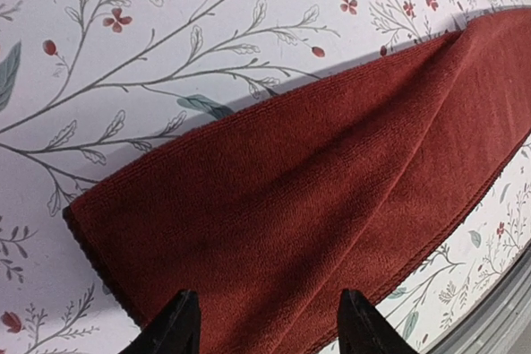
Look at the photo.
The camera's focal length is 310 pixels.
Does reaching the rust-brown towel seen at (321, 190) mean moving the hand left or right? right
How far must I push the gripper forward so the fingertips line up with the floral table cover seen at (124, 44)? Measure in metres. Just the number. 0.064
Relative to the gripper, how far over to the left or right is the floral table cover seen at (124, 44)? Measure in metres. Just the number. Positive means left. 0.063
What's the depth of the rust-brown towel seen at (321, 190) in this frame? Measure in metres. Just the number. 0.147
Which way in the onboard image, up or down, gets the tool pointing at the floral table cover seen at (124, 44)? up
